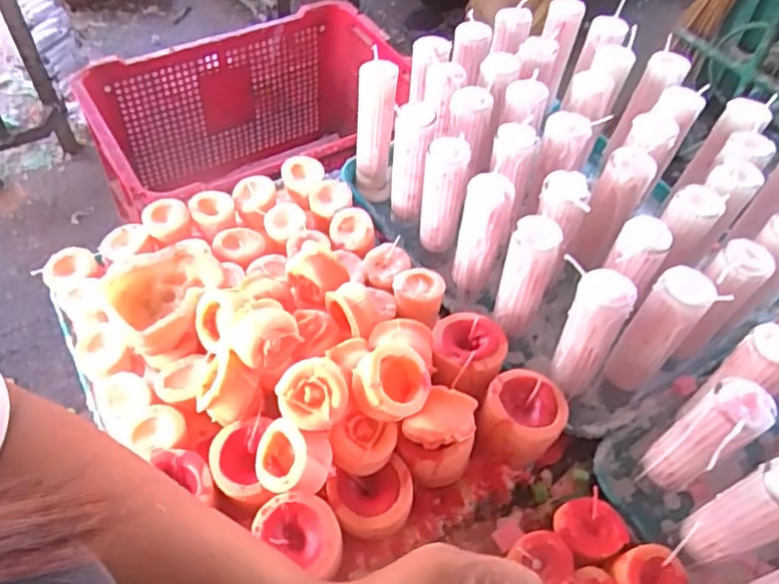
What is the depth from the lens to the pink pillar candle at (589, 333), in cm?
54.2
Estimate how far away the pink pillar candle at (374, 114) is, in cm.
74.6
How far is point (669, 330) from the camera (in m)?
0.527
